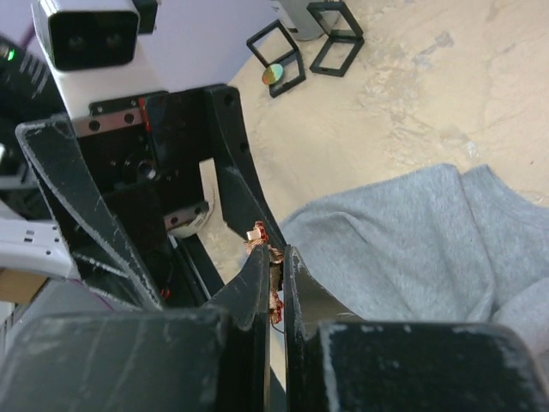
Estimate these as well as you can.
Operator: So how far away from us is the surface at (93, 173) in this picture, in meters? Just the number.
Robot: 0.198
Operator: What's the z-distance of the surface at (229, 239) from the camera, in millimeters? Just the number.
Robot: 530
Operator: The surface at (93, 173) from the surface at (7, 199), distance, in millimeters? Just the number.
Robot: 148
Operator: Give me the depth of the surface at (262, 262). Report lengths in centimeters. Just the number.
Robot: 11.8
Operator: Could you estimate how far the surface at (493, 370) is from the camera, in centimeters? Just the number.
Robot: 3.0
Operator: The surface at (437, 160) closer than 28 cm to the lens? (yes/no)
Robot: no
